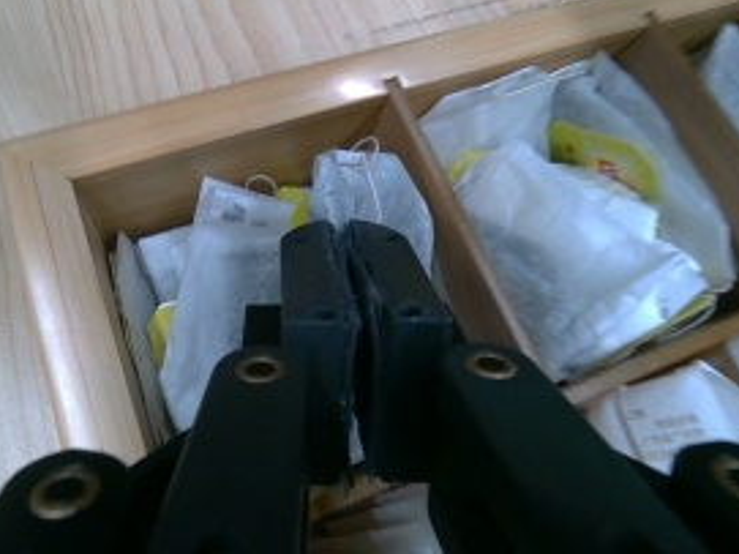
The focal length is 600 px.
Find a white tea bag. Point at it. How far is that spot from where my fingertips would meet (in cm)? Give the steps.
Where the fingertips would meet: at (335, 260), depth ≈ 11.2 cm
White tea bag: at (366, 189), depth ≈ 10.5 cm
Forward = object depth − fingertip depth = 10.5 − 11.2 = -0.7 cm
Right of the fingertips ≈ 0.5 cm
Down from the fingertips ≈ -1.3 cm
Distance = √(forward² + right² + down²) = √((-0.7)² + 0.5² + (-1.3)²) = 1.6 cm
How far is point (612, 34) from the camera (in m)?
0.14
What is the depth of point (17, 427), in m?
0.16
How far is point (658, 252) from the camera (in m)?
0.12
